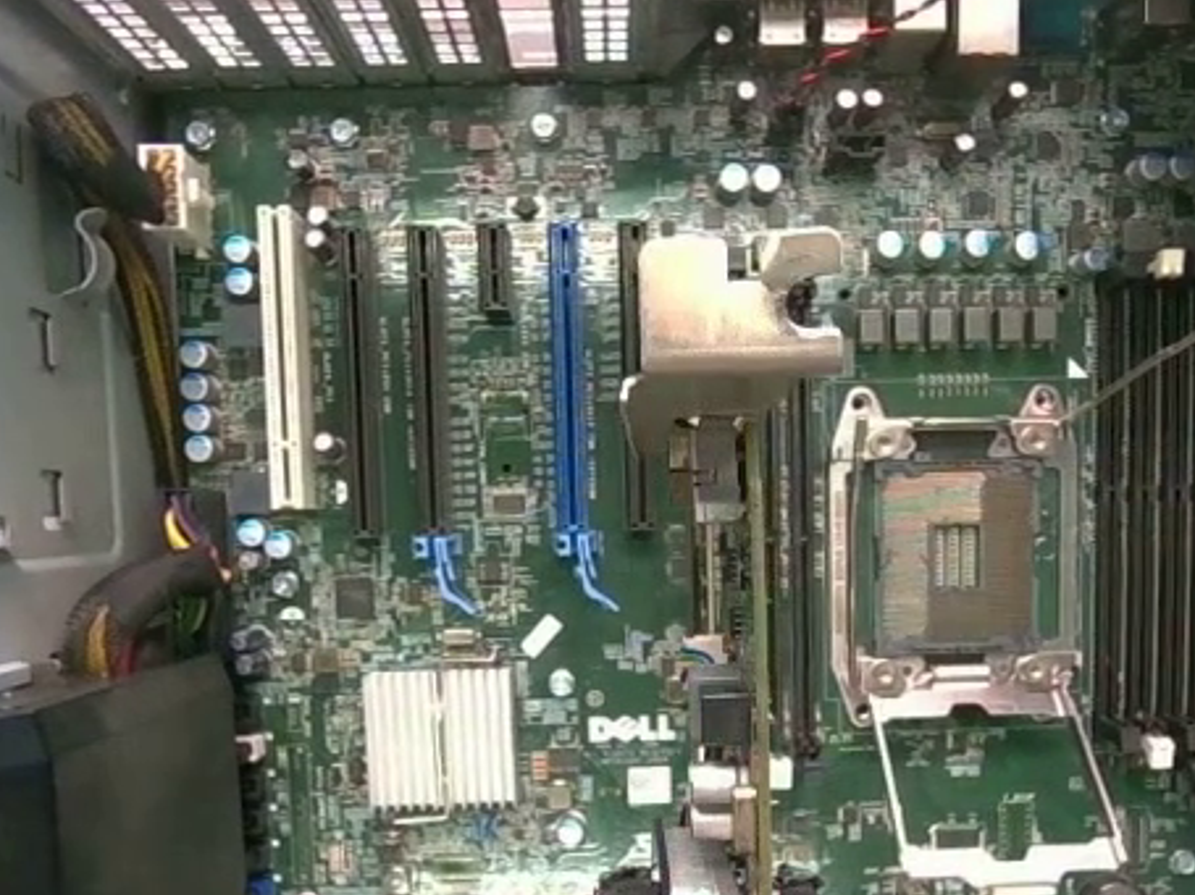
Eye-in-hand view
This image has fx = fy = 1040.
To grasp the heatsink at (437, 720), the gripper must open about 44 mm.
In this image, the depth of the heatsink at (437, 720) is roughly 308 mm.
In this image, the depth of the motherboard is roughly 312 mm.
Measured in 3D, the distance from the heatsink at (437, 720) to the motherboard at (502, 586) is 44 mm.
